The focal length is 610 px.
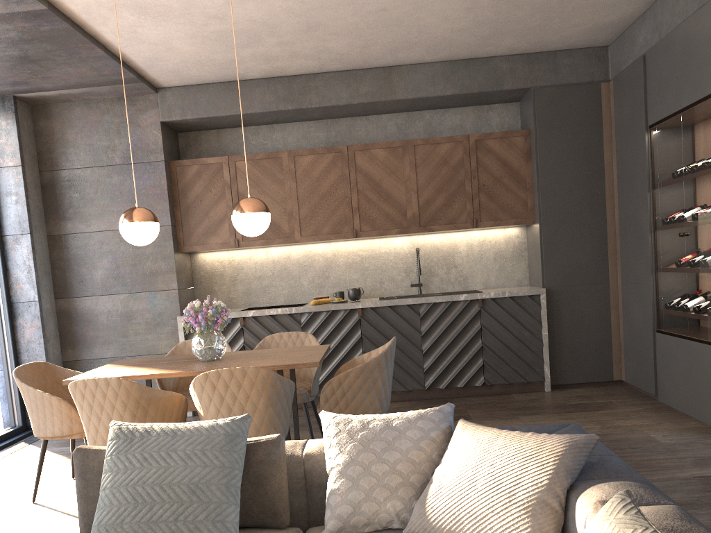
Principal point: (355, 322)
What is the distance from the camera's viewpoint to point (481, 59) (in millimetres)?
5487

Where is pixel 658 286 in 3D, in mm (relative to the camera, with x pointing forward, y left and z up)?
(4861, -2403, 283)

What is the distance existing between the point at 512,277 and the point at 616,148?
1493 mm

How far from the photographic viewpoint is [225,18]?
4.23 metres

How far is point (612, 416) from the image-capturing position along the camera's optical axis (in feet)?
15.3

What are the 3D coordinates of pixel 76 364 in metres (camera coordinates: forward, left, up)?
(5.89, 2.68, -0.40)

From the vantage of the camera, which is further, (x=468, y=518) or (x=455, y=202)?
(x=455, y=202)

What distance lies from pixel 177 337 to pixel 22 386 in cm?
220

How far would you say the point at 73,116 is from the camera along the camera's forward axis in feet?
18.6

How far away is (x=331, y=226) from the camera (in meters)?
5.82

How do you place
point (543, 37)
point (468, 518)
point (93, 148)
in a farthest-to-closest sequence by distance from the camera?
1. point (93, 148)
2. point (543, 37)
3. point (468, 518)

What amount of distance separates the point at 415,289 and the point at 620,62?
269 centimetres

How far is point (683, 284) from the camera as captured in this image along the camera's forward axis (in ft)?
14.6

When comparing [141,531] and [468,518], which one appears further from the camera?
[141,531]

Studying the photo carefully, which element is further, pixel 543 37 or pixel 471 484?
pixel 543 37

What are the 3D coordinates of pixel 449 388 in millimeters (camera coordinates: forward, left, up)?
(5697, -874, -616)

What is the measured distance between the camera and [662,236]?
4726 mm

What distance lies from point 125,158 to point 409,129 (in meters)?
2.72

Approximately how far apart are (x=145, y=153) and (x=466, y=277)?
10.8 feet

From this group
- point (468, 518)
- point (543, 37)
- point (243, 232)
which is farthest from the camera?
point (543, 37)

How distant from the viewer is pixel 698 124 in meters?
4.09

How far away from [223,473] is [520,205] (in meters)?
4.47

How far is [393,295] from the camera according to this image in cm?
620
